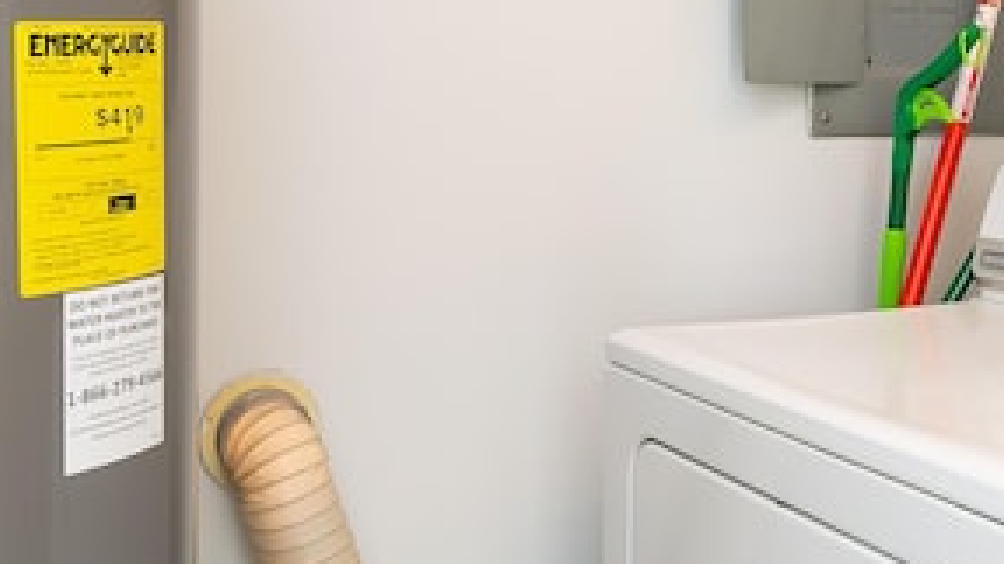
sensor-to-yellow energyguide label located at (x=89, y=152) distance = 115.0 centimeters
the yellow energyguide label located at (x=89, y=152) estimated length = 18.6 centimeters
